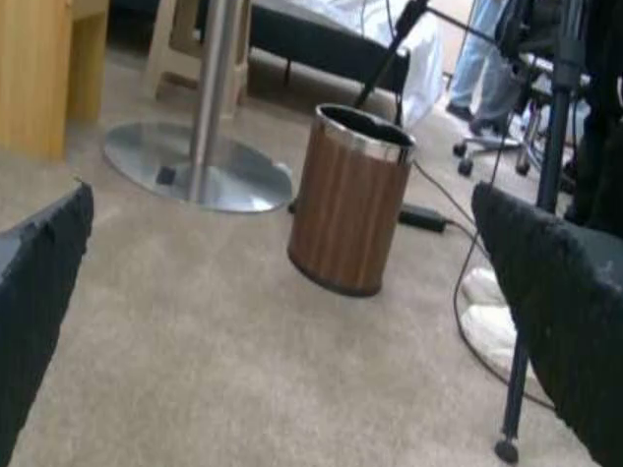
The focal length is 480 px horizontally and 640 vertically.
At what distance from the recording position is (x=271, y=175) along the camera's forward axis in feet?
4.871

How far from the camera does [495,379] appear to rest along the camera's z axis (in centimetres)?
96.2

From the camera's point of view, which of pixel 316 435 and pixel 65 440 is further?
pixel 316 435

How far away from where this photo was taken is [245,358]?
773mm

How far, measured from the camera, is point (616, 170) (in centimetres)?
92.5

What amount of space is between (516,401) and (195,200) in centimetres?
76.1

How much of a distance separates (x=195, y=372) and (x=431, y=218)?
1025 millimetres

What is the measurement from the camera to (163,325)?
772 millimetres

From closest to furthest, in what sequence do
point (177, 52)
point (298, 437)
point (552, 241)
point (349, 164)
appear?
1. point (552, 241)
2. point (298, 437)
3. point (349, 164)
4. point (177, 52)

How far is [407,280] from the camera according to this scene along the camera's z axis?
1.209 meters

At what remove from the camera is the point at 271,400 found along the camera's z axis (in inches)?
28.40

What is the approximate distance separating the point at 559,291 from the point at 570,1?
87.2 centimetres

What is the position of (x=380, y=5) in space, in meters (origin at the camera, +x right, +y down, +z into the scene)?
(0.309, -0.792, 2.229)

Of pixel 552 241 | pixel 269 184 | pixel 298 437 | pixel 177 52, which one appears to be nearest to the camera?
pixel 552 241

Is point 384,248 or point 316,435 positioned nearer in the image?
point 316,435

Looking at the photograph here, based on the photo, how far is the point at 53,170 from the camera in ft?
3.547

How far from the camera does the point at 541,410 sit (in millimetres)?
929

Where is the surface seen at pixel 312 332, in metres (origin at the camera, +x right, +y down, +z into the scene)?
(-0.003, 0.137, 0.897)

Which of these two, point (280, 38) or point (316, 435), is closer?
point (316, 435)

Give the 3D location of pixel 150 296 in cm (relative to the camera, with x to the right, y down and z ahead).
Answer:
(-28.8, 8.4, 82.2)

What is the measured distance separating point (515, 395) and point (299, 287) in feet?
1.380

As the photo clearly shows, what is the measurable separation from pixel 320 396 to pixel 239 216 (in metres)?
0.532

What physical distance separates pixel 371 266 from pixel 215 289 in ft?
1.110
